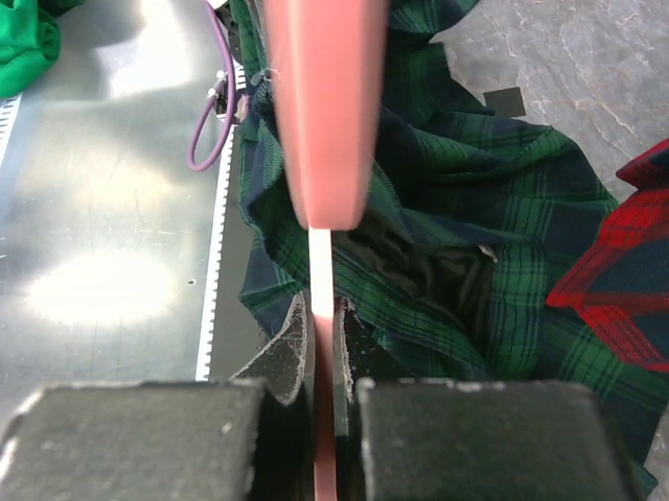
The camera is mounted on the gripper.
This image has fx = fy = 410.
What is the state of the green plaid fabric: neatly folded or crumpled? Crumpled
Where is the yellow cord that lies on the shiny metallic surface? The cord by the shiny metallic surface is purple, not yellow, and it is near the top left of the photo.
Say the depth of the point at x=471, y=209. 0.368 m.
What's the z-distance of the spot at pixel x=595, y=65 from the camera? 0.427 m.
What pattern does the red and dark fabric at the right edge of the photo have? A plaid pattern
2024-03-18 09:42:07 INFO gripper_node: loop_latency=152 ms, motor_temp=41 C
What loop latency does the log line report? The log line reports a loop latency of 152 ms.
